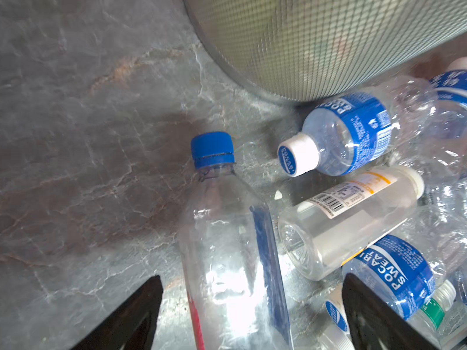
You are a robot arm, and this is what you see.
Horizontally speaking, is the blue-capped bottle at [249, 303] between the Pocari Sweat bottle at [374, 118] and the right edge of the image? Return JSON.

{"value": "no"}

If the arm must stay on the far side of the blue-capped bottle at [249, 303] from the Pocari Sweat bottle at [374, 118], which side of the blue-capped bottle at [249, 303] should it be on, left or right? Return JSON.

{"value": "left"}

